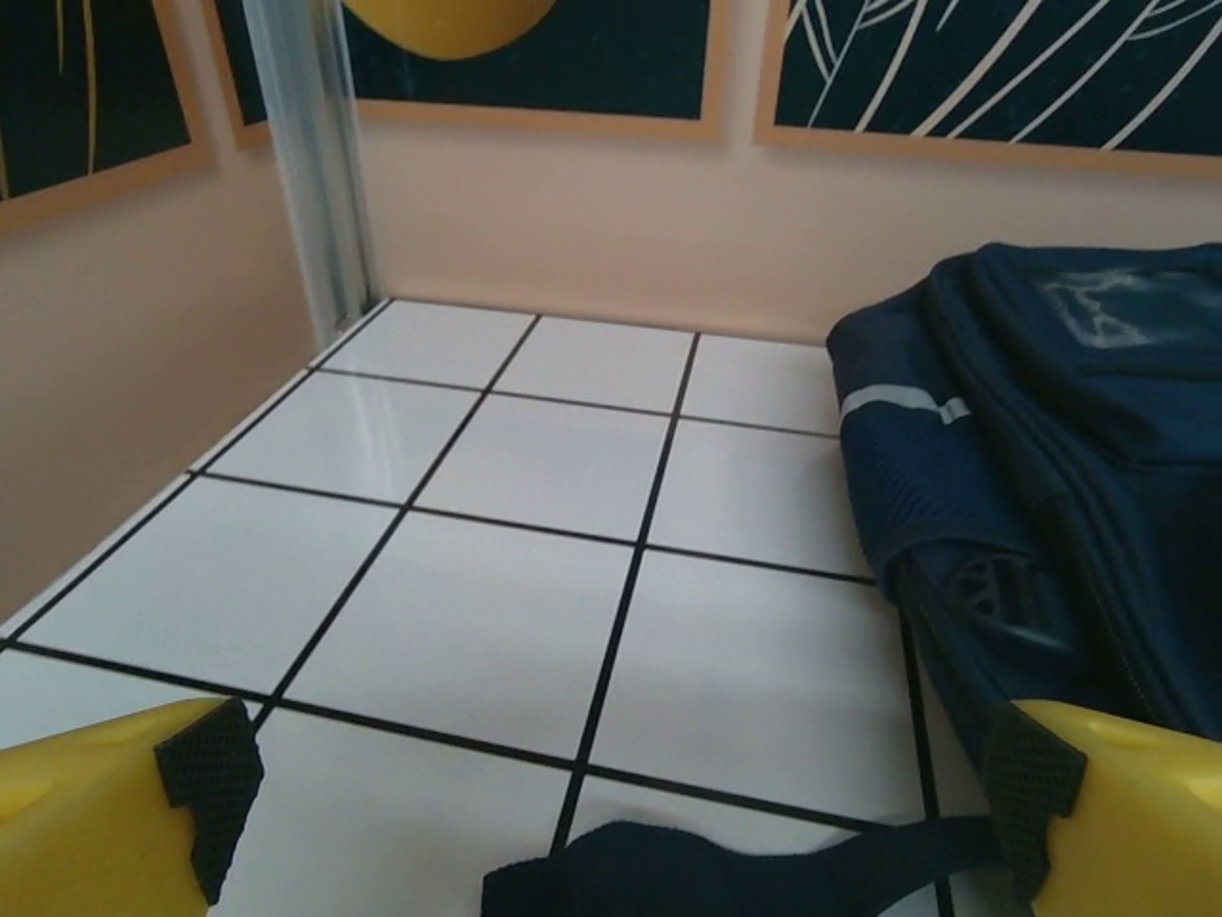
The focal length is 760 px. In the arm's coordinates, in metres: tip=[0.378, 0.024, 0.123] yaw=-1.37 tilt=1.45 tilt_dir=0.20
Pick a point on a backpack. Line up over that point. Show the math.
Backpack: pixel (1072, 438)
Where the gripper would land: below the image
Gap right in the image: about 0.142 m
Gap up in the image: about 0.138 m
Image right, in the arm's axes = (cos(yaw), sin(yaw)) = (cos(-1.37), sin(-1.37)) = (0.199, -0.980)
Image up, in the arm's axes = (-sin(yaw), cos(yaw)) = (0.980, 0.199)
Move = gap right * image right + gap up * image up = 0.142 * (0.199, -0.980) + 0.138 * (0.980, 0.199) = (0.163, -0.112) m
Goal = tip + move = (0.378, 0.024) + (0.163, -0.112) = (0.541, -0.088) m
Length of the move = sqrt(0.163^2 + (-0.112)^2) = 0.198 m
Lined up to begin with (within 0.02 m)? 0.198 >= 0.02, so no
